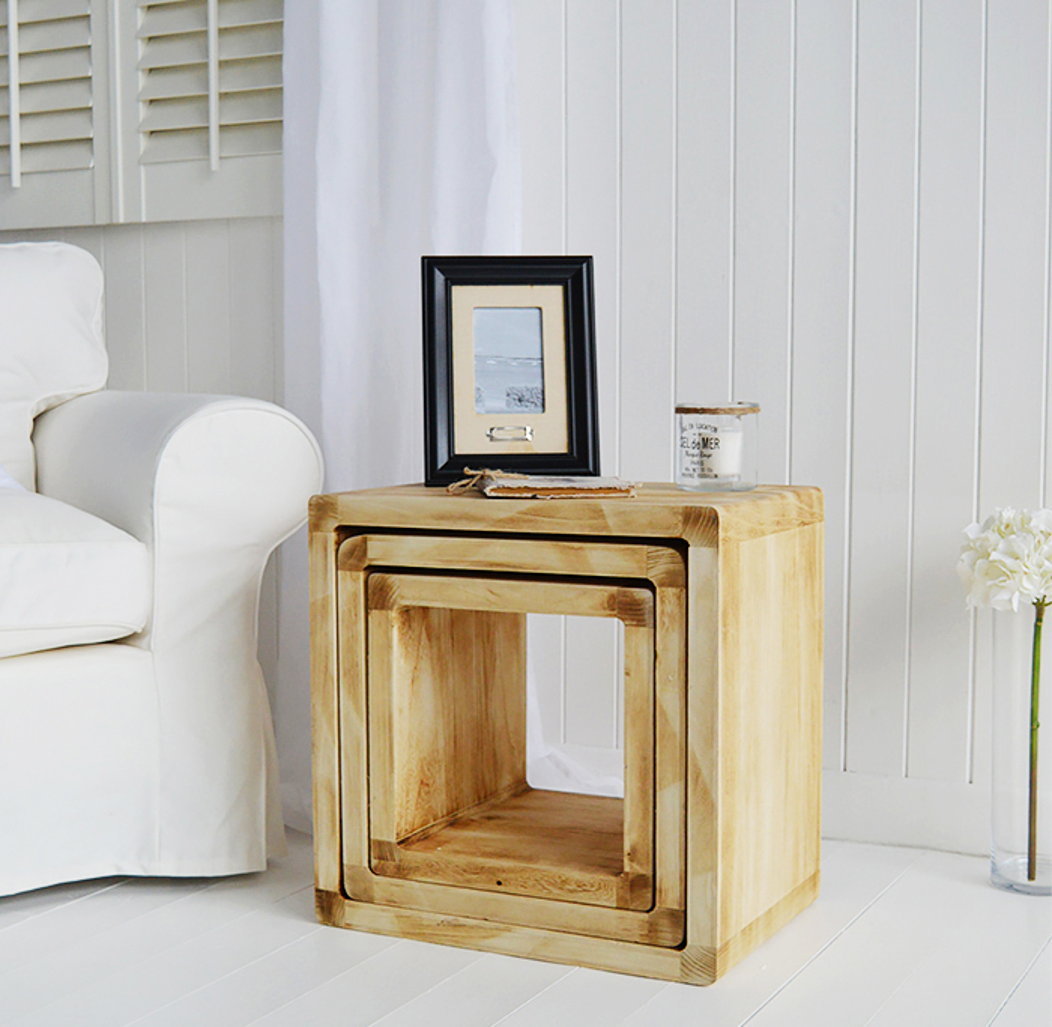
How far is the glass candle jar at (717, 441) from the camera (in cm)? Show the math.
Edges: (717, 406), (717, 490)
Real size ≈ 9.1 cm
Apparent size = 490 − 406 = 84 px
Focal length ≈ 1270 px
Distance from the camera = focal length × real size ÷ apparent size = 1270 × 9.1 ÷ 84 = 137.6 cm
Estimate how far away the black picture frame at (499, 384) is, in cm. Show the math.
Edges: (515, 255), (515, 472)
Real size ≈ 25.7 cm
Apparent size = 472 − 255 = 217 px
Distance from the camera = focal length × real size ÷ apparent size = 1270 × 25.7 ÷ 217 = 150.4 cm
